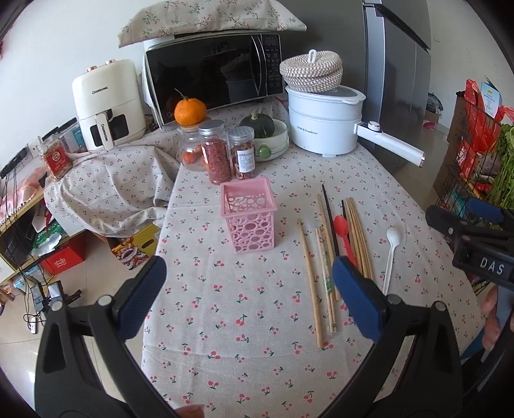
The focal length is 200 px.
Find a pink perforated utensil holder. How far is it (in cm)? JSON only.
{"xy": [250, 227], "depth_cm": 28.7}
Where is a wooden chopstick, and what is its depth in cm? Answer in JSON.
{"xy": [302, 237], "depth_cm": 33.6}
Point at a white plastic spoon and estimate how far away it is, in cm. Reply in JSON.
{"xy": [393, 235], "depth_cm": 29.2}
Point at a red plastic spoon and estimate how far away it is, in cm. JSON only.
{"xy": [340, 222], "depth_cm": 34.0}
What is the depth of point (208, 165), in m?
0.444
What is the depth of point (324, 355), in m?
0.186
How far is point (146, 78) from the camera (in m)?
0.436
